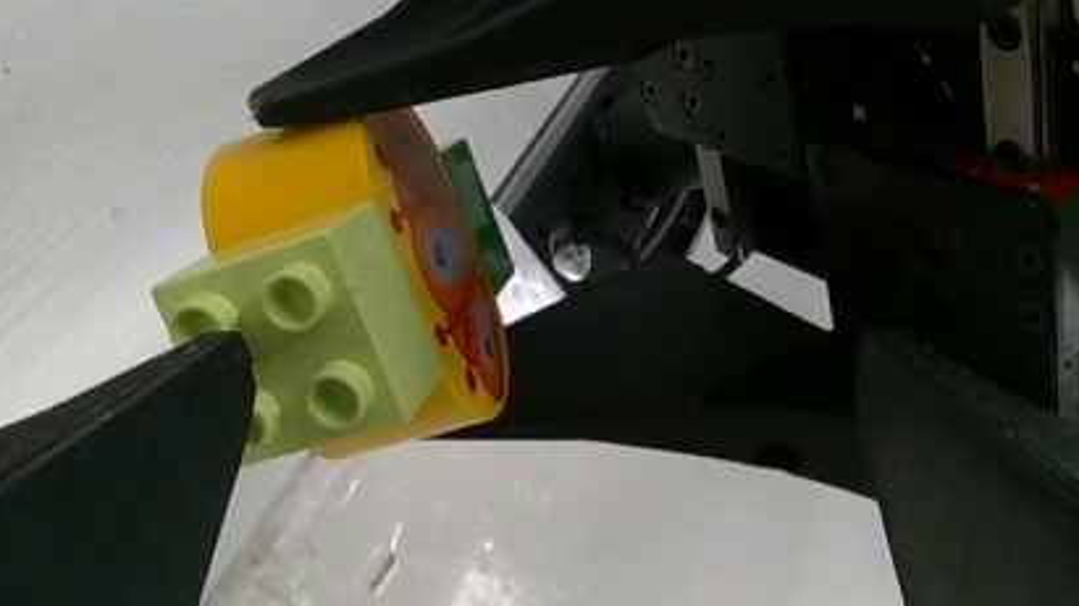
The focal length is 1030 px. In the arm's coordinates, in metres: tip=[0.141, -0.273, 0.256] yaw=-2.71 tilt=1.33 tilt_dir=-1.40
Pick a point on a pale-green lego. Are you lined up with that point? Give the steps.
Pale-green lego: pixel (324, 308)
Where the gripper would land if lowered vertically: (439, 378)
Error right in the image ≈ -0.026 m
Error up in the image ≈ 0.005 m
Image right, in the arm's axes = (cos(yaw), sin(yaw)) = (cos(-2.71), sin(-2.71)) = (-0.908, -0.418)
Image up, in the arm's axes = (-sin(yaw), cos(yaw)) = (0.418, -0.908)
Move = error right · image right + error up · image up = -0.026 · (-0.908, -0.418) + 0.005 · (0.418, -0.908) = (0.026, 0.006) m
Goal = tip + move = (0.141, -0.273) + (0.026, 0.006) = (0.167, -0.267) m
Length of the move = √(0.026² + 0.006²) = 0.027 m
Lined up (within 0.02 m)? 0.027 ≥ 0.02, so no
